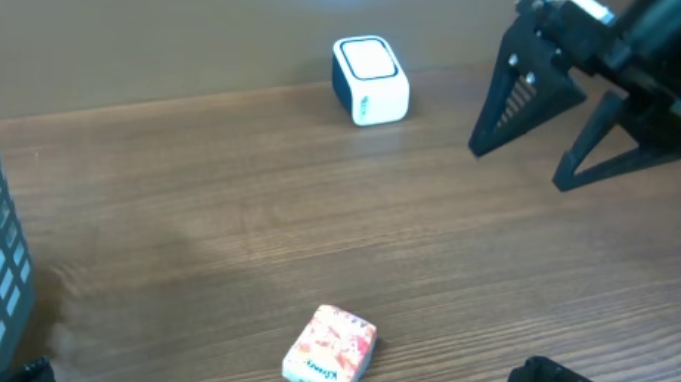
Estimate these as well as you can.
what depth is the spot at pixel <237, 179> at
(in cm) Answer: 60.4 cm
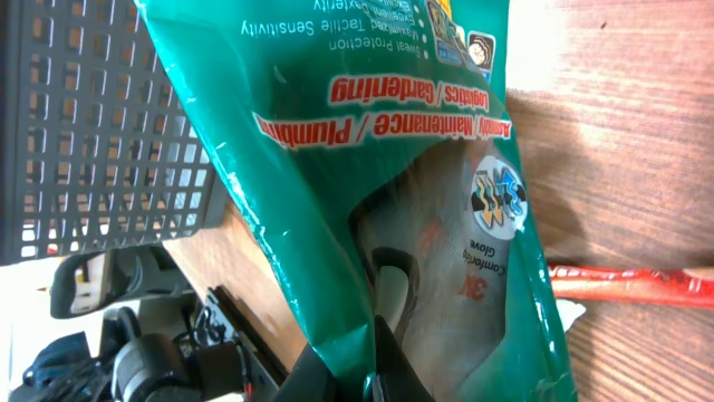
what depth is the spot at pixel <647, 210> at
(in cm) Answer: 19.5 cm
